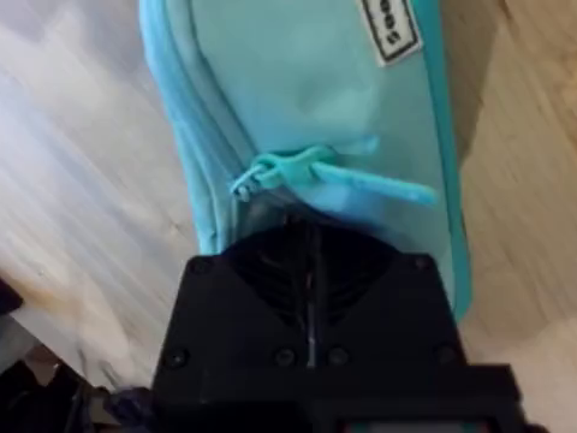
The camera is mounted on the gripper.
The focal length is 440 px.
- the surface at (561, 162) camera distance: 18.6 centimetres
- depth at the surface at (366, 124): 15.4 centimetres
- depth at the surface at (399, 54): 15.1 centimetres
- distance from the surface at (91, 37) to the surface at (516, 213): 22.6 centimetres
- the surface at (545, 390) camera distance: 26.2 centimetres
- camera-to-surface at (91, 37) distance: 22.4 centimetres
